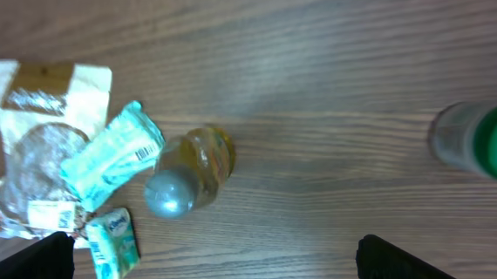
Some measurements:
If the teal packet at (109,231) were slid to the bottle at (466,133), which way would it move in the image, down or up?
Up.

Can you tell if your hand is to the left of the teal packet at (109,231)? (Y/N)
N.

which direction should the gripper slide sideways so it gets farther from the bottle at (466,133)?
Left.

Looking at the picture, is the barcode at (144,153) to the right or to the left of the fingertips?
Left.

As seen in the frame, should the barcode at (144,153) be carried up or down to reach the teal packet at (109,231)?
Down.

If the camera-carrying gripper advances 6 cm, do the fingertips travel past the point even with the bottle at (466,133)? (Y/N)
N.

